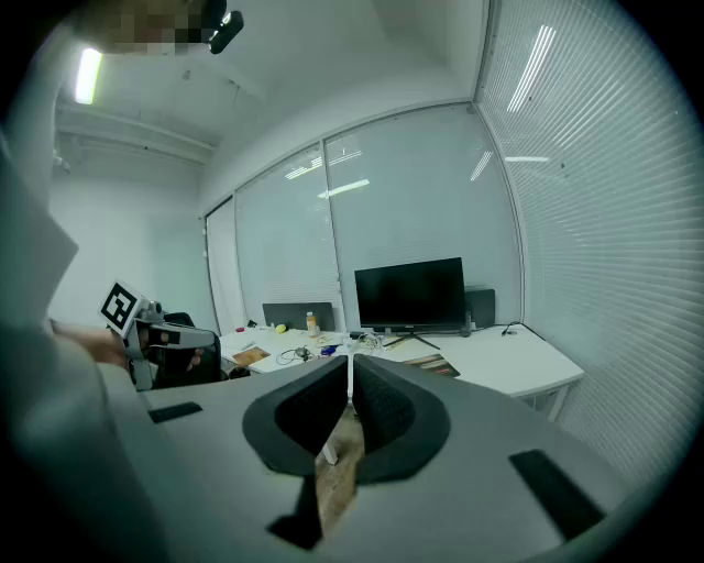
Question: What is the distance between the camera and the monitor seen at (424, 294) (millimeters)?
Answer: 857

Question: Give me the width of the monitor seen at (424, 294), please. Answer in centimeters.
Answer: 35.3

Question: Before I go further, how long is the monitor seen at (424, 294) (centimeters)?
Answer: 59.2

